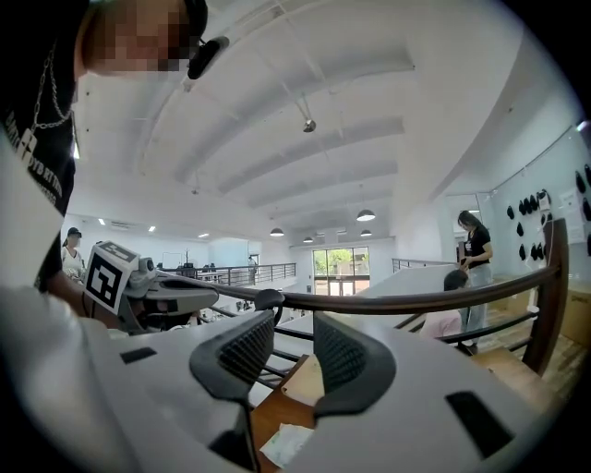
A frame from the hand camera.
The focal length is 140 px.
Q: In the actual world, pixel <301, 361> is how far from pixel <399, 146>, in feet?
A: Approx. 13.7 feet.
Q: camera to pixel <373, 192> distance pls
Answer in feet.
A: Approx. 15.0 feet.
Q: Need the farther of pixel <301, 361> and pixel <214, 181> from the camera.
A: Pixel <214, 181>.
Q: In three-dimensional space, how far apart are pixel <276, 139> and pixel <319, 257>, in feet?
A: Approx. 16.8 feet.
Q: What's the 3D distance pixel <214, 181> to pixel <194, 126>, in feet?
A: Approx. 7.2 feet.
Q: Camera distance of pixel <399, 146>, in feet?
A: Approx. 8.2 feet.
